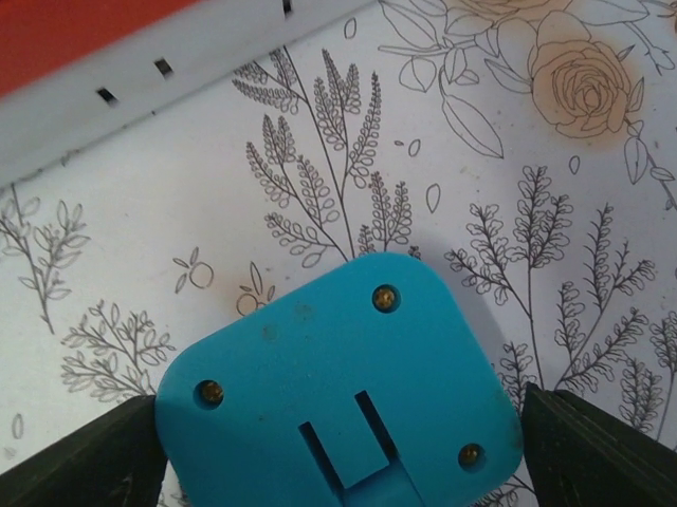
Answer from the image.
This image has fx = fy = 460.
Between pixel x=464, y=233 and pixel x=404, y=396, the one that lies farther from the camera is pixel x=464, y=233.
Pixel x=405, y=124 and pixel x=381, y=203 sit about 2.1 cm from each other.
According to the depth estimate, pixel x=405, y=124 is 11.2 cm from the camera.
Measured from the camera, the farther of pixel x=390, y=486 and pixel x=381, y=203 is pixel x=381, y=203.
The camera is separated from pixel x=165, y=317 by 10.6 cm.
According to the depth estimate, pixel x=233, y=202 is 10.9 cm from the camera.
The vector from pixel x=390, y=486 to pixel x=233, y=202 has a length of 7.1 cm.
